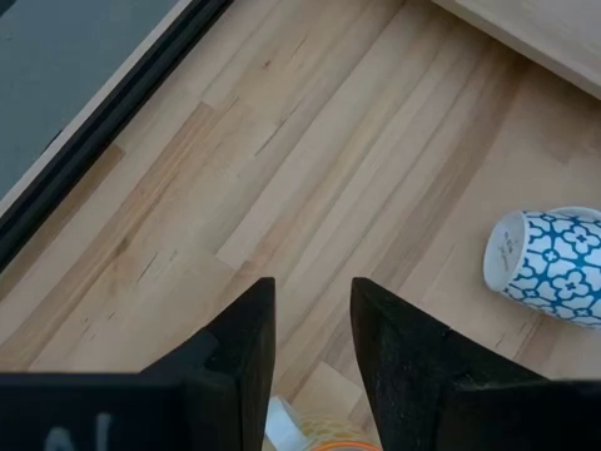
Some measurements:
> How far do I shift left or right to line up with the blue-and-white patterned mug? Tell me briefly.
Close to 7.6 in right.
> Moving forward 10 in along where it's aimed, does the hand stay short of the blue-and-white patterned mug?
No
